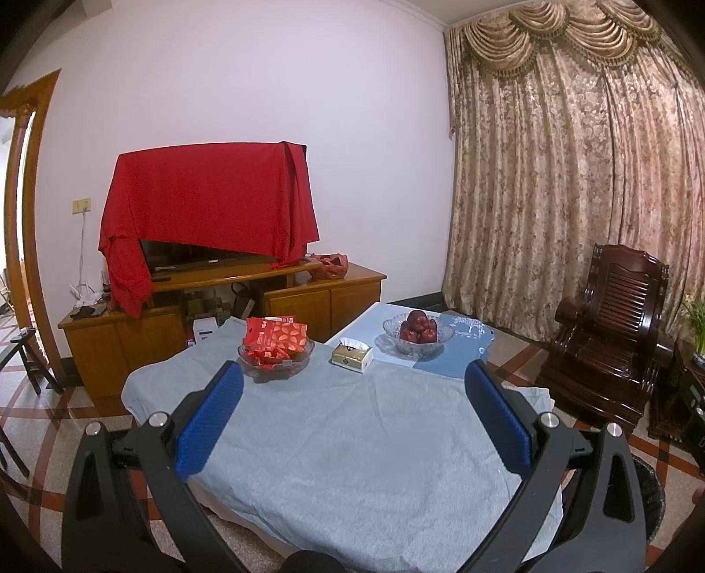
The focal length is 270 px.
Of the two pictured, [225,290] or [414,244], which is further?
[414,244]

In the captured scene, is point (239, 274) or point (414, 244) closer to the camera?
point (239, 274)

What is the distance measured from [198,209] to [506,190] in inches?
97.49

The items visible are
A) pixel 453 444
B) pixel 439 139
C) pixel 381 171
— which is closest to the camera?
pixel 453 444

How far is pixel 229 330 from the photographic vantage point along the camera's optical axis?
3.554 ft

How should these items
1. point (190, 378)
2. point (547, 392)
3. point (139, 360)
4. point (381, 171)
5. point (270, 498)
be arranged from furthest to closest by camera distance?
point (381, 171) > point (139, 360) > point (190, 378) > point (547, 392) > point (270, 498)

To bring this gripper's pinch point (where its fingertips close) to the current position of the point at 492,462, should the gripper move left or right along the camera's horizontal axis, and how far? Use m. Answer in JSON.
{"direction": "right", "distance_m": 0.313}

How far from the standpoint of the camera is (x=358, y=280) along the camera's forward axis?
1738 millimetres

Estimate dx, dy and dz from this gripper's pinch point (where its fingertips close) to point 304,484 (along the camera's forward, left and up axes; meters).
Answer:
(0.308, 0.102, -0.361)

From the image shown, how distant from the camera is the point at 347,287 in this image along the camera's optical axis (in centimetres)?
170.2

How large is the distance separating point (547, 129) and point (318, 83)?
199.3 cm

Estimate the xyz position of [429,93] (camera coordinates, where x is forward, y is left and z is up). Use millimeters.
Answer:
(2188, -770, 2025)

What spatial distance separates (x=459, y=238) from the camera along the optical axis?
2.688 meters

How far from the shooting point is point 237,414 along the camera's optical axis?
62.1 cm

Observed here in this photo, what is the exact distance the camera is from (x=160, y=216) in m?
1.100

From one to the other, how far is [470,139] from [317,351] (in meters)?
2.636

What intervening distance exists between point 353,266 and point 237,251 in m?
0.942

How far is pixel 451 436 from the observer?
57.0cm

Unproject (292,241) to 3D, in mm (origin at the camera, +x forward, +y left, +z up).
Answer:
(1437, 341, 258)

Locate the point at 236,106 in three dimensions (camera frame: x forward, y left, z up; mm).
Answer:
(1359, 778, 1206)

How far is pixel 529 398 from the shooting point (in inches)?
25.23

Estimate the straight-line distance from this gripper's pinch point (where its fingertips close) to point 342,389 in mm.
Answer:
692

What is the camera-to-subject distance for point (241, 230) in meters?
1.361

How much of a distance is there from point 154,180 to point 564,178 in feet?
9.486

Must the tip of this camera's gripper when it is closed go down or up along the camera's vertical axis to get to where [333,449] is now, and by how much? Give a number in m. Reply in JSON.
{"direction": "down", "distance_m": 0.333}

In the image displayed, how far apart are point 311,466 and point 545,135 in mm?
2764
